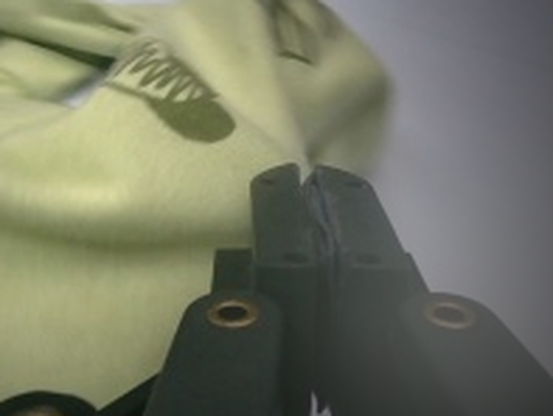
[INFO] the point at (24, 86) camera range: 22.2 centimetres
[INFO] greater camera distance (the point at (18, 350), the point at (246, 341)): the point at (18, 350)
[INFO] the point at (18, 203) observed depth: 12.0 centimetres
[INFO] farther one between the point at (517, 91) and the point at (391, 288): the point at (517, 91)
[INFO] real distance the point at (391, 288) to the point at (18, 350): 6.8 centimetres
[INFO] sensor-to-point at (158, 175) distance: 12.1 centimetres
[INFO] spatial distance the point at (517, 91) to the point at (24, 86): 18.9 centimetres
